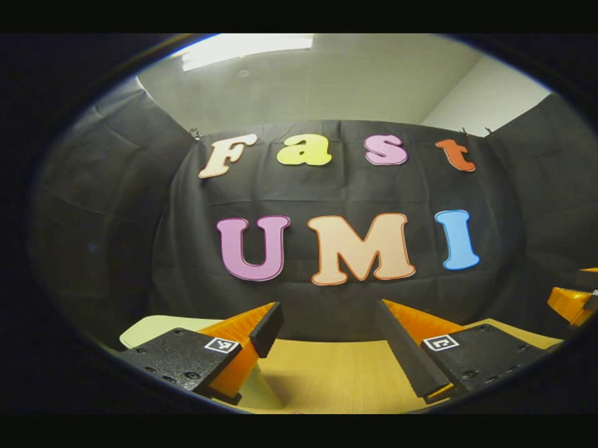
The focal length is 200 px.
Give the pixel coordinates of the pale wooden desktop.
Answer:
[335, 379]

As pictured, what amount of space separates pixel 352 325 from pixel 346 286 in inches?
7.28

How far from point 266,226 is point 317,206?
0.200 metres

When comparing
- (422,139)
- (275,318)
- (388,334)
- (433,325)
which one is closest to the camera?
(433,325)

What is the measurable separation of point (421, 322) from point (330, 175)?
0.712m

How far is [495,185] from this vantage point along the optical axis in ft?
1.782

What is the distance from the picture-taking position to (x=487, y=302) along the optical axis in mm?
446

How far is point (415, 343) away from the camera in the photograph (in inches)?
2.62

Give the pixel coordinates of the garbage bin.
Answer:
(161, 326)

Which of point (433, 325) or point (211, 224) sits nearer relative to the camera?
point (433, 325)

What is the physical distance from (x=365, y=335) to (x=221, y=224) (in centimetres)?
73.5

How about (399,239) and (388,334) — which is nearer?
(388,334)

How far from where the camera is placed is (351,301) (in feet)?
1.966

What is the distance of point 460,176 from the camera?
1.988 ft

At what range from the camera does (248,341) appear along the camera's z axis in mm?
87

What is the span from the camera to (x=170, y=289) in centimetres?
70.4

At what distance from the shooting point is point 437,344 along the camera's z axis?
0.055 metres

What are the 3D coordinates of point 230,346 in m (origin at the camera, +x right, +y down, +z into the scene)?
(-0.035, 0.064, 0.072)

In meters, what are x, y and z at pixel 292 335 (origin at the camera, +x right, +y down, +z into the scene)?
(-0.044, 0.500, 0.668)
